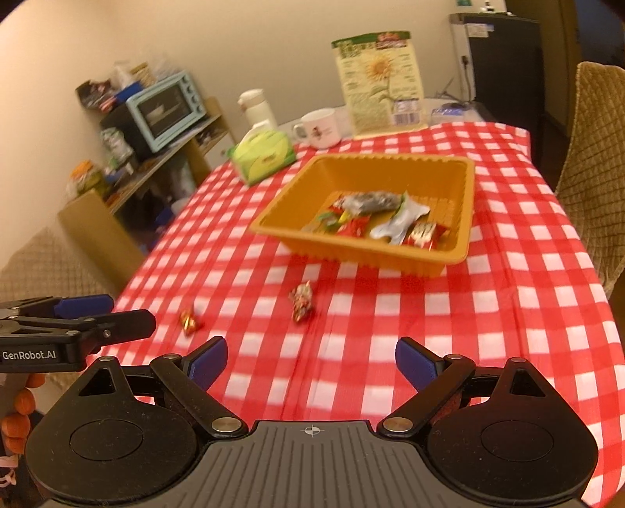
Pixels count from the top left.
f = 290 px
The orange tray at (465, 203) appears at a camera distance of 0.301 metres.
In the real scene, the spot at pixel (153, 42) and the orange tray at (465, 203) are separated by 1.692 metres, point to point.
The scene depth at the spot at pixel (431, 46) is 0.900 metres.
The image puts the red wrapped snack at (302, 302) at a depth of 0.342 metres.
Of the smaller red candy at (190, 321) and the spot at pixel (128, 297), the camera is farther from the spot at pixel (128, 297).
